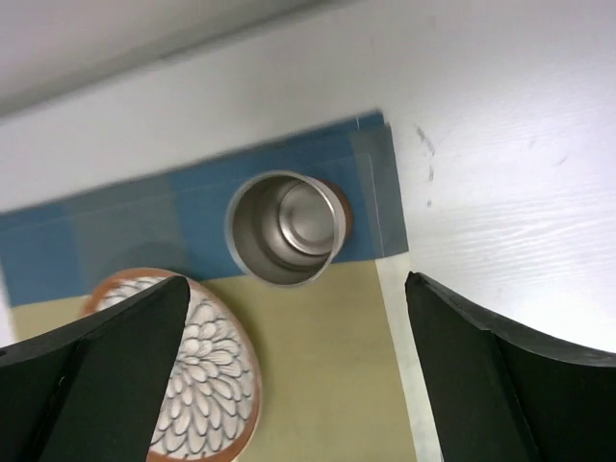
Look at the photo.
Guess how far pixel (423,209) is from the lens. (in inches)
I'd say 11.9 inches.

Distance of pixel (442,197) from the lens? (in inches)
About 11.7 inches.

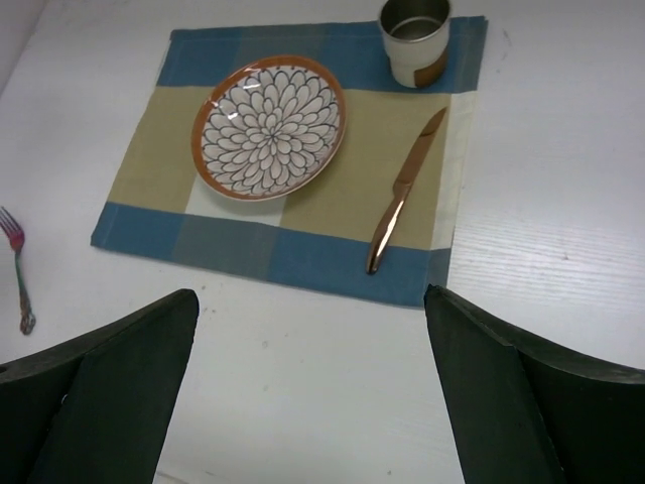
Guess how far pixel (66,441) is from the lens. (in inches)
I'd say 2.9 inches.

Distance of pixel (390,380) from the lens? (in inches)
About 15.6 inches.

